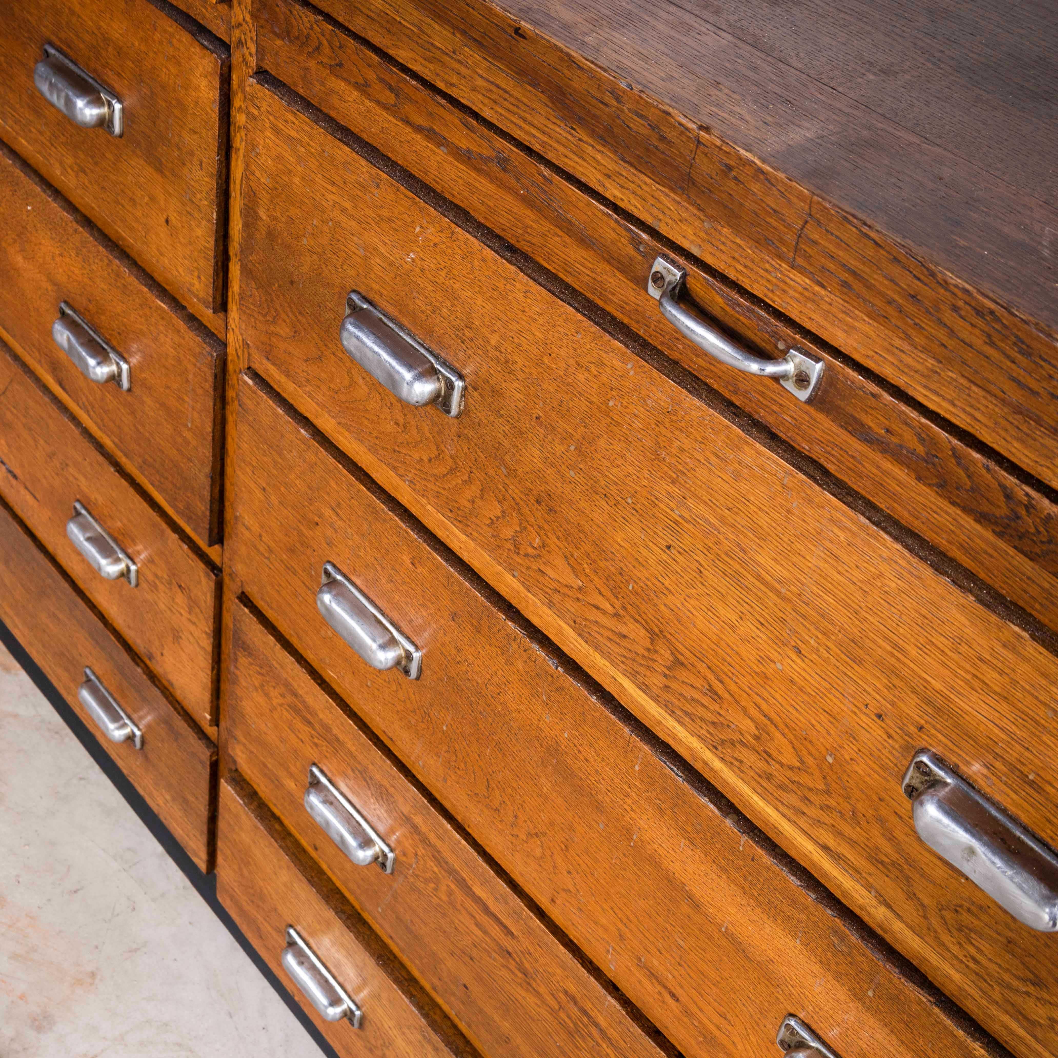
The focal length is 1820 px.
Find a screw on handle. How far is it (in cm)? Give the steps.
Location: (723, 346)
Edge pixels: (646, 282), (816, 393)
Apparent size = sqrt((816 - 646)^2 + (393 - 282)^2) = 203 px
Physical size ≈ 10.0 cm
Depth = focal length * physical size / apparent size = 1820 * 10.0 / 203 = 89.7 cm
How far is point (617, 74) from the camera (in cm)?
90.7
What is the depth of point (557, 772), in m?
1.129
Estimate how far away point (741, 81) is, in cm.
92.7
